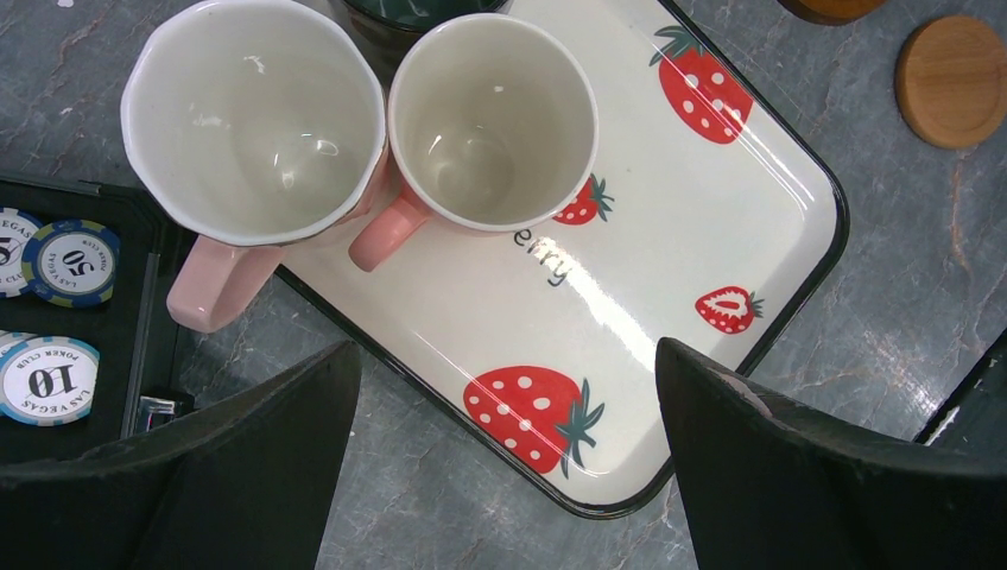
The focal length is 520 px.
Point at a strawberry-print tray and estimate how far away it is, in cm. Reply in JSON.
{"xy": [519, 320], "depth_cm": 30.2}
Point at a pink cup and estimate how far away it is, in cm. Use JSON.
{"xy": [253, 97], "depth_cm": 21.0}
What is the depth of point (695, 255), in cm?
32.1
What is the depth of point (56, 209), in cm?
22.0
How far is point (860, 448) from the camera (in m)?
0.073
